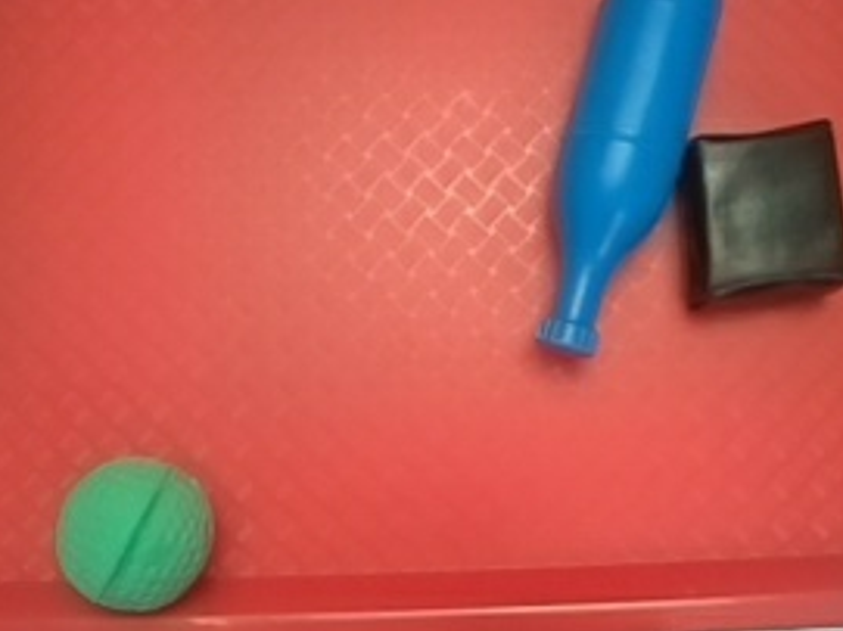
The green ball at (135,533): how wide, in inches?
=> Somewhere near 1.5 inches.
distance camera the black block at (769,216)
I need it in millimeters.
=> Somewhere near 282 millimeters.
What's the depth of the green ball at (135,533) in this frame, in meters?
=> The green ball at (135,533) sits about 0.248 meters away.
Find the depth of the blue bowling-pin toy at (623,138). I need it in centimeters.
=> About 27.7 centimeters from the camera.
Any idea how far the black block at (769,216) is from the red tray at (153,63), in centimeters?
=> It's about 18.4 centimeters.
